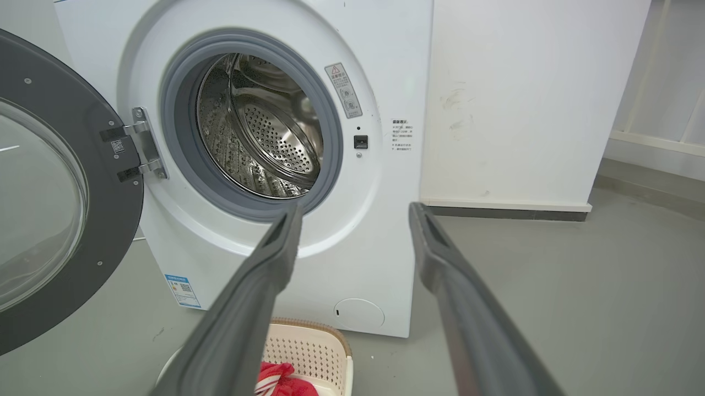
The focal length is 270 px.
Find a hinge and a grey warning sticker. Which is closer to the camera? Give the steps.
Hinge: at (145, 143), depth ≈ 51.9 cm
Grey warning sticker: at (342, 90), depth ≈ 41.7 cm
Depths: 41.7 < 51.9
Answer: grey warning sticker
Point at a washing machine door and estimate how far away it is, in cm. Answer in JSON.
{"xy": [115, 209], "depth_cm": 48.0}
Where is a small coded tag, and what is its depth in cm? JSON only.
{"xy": [117, 146], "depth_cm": 47.3}
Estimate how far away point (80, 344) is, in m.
0.682
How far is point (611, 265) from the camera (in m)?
0.810
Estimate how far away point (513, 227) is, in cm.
102.6
